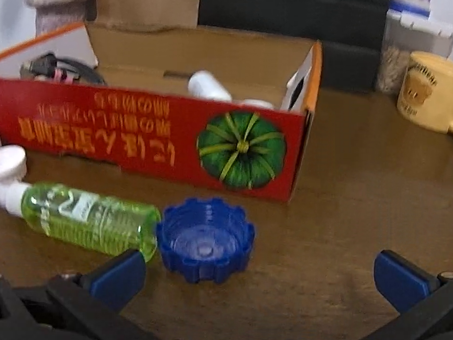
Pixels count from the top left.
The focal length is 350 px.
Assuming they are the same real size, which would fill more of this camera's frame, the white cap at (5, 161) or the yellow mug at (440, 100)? The white cap
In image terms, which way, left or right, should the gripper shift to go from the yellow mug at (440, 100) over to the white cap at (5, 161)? Left
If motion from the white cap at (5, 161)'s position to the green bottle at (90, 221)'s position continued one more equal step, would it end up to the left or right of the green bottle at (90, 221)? Right
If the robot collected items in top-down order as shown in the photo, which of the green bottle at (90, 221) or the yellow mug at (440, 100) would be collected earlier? The yellow mug
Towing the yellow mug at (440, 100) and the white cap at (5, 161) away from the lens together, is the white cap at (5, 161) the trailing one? Yes
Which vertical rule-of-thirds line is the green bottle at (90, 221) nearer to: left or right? Left
